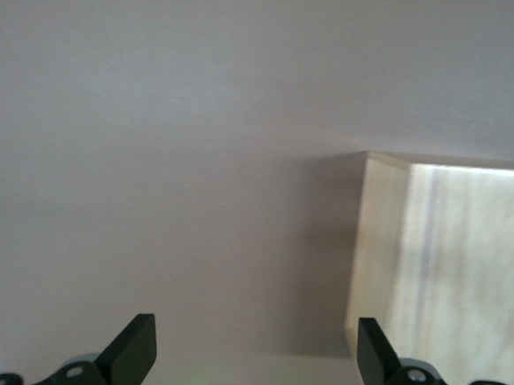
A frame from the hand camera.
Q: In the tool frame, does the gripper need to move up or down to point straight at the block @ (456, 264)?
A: Down
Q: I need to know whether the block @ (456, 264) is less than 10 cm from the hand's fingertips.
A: No
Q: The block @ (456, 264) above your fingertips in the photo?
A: Yes
